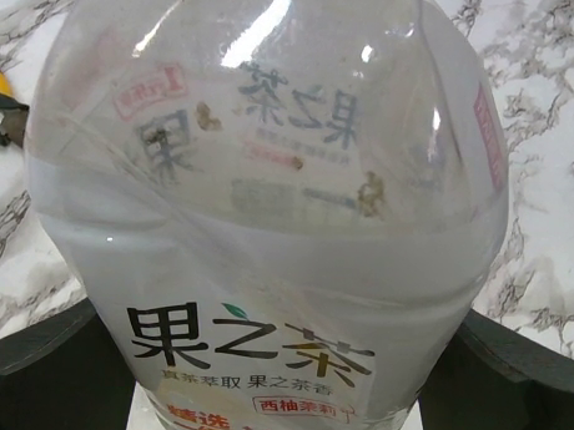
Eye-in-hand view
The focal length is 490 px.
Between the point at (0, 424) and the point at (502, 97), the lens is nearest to the point at (0, 424).
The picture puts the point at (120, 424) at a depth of 12.2 centimetres.
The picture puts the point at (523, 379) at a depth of 7.2 centimetres.
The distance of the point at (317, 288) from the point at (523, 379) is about 3.4 centimetres.
